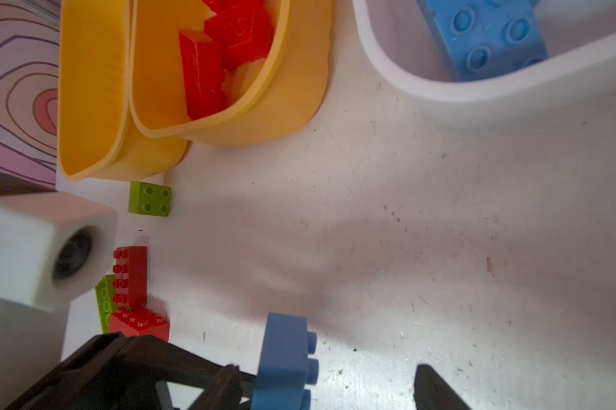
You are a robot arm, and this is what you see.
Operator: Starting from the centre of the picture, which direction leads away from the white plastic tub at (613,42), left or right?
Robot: Left
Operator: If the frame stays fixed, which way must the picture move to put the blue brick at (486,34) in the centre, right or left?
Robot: Left
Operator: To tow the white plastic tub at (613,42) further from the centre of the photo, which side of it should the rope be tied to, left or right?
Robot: Right
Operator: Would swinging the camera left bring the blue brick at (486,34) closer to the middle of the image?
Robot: No
